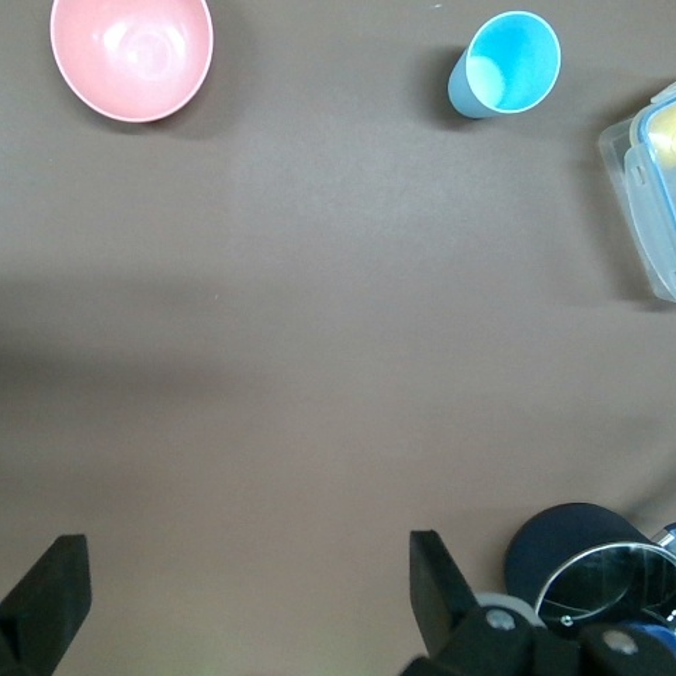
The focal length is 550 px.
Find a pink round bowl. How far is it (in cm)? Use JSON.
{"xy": [133, 57], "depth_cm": 48.7}
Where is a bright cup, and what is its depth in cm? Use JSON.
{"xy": [504, 73], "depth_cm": 49.8}
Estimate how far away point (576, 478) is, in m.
0.601
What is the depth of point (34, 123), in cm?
50.7
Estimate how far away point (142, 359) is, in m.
0.560
